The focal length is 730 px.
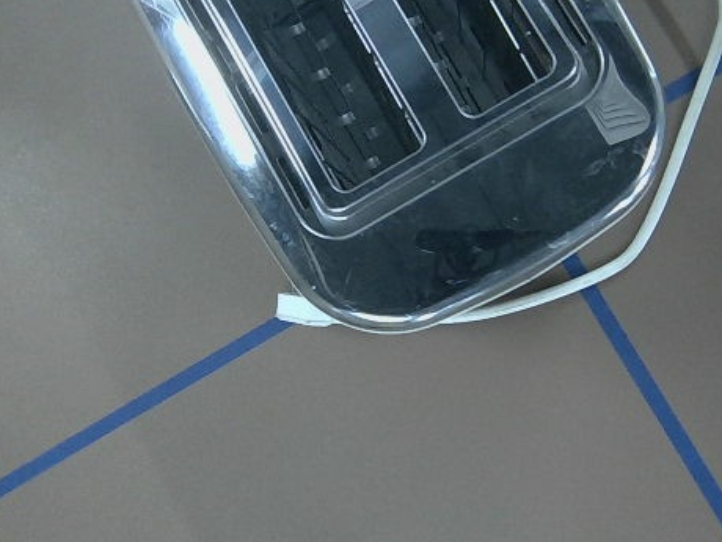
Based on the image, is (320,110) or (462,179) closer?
(462,179)

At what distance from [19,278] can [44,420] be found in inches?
3.62

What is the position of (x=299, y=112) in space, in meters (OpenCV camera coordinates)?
(-0.023, -0.060, 0.273)

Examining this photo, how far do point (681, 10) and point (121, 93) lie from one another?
353mm

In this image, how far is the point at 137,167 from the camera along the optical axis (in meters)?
0.473

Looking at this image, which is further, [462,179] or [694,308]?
[694,308]

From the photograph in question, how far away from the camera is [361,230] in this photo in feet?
0.853

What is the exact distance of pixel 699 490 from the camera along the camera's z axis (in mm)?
411

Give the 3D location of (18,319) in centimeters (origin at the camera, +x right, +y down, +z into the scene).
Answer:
(-22.0, 3.1, 48.4)

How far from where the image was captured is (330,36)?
35.6cm

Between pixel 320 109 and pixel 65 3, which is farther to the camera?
pixel 65 3

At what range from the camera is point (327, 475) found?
44.8 cm

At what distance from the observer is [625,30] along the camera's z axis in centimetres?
24.9

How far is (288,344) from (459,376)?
10.7 centimetres

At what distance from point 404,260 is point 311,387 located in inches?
8.34

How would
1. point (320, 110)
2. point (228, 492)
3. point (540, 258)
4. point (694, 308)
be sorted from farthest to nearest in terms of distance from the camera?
point (228, 492), point (694, 308), point (320, 110), point (540, 258)

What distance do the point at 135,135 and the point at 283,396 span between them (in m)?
0.191

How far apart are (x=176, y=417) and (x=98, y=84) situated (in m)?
0.220

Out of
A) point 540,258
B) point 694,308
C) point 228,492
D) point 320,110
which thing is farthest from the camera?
point 228,492

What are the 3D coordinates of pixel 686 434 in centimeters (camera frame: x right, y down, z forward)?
(18.8, 9.4, 41.3)

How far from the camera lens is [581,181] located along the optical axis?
249 millimetres

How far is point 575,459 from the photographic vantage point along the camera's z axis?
16.66 inches

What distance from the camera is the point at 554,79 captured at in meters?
0.252
